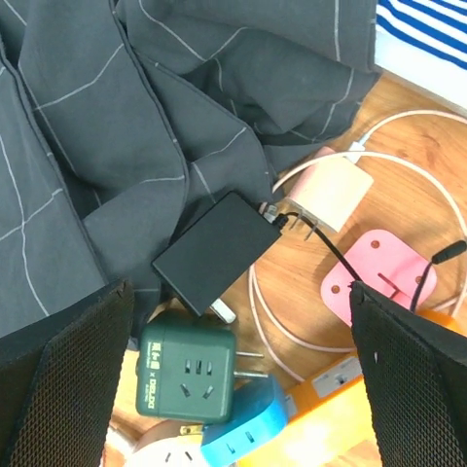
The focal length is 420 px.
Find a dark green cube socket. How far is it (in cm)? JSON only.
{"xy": [192, 375], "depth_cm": 24.5}
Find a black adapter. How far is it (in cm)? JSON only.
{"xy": [215, 258], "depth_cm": 25.5}
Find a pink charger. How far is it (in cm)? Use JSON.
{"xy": [381, 269], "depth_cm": 27.2}
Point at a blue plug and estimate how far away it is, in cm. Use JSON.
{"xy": [250, 423], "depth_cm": 23.6}
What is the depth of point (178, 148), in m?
0.239
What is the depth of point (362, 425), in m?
0.242
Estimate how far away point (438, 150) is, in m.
0.294
